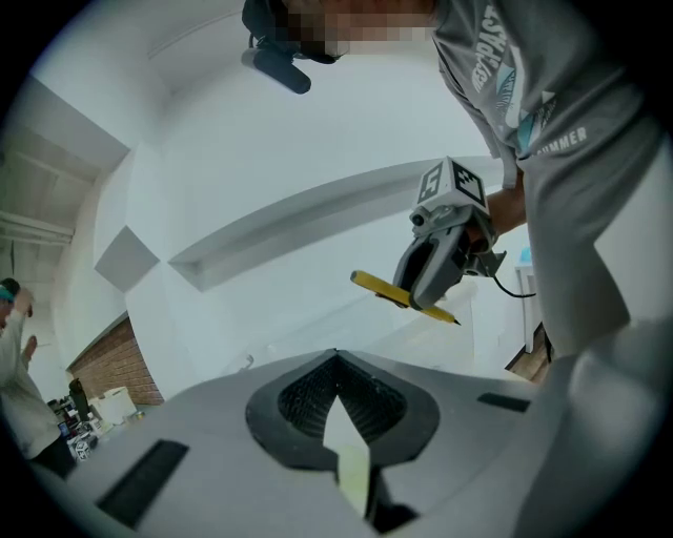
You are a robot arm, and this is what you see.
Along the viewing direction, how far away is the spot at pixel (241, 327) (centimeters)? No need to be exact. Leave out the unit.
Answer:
63
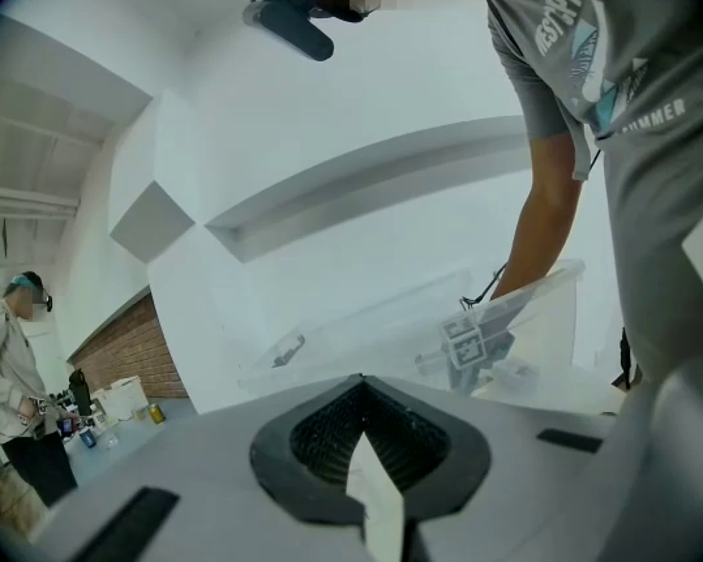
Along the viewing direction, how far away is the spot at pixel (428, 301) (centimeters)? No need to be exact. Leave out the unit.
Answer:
66
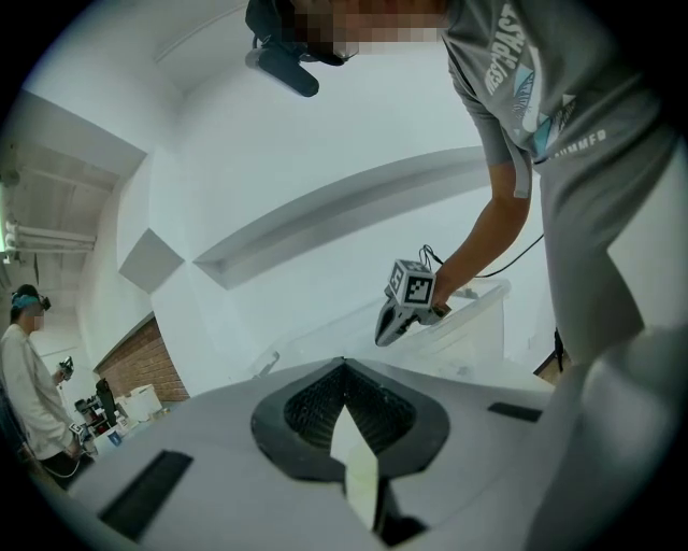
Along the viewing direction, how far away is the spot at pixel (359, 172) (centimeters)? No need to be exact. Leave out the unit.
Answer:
49
